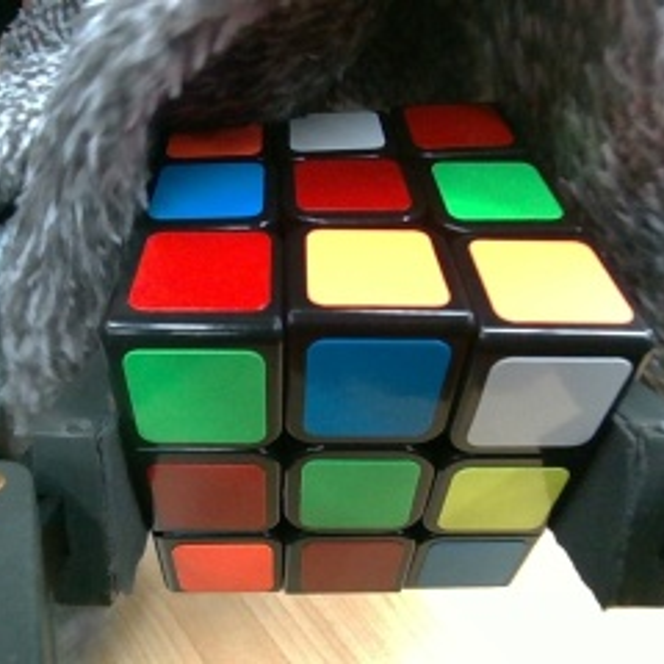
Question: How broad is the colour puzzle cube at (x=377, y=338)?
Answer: About 5.9 cm across.

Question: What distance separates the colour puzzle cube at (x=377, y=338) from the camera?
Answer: It's roughly 6.6 cm from the lens.

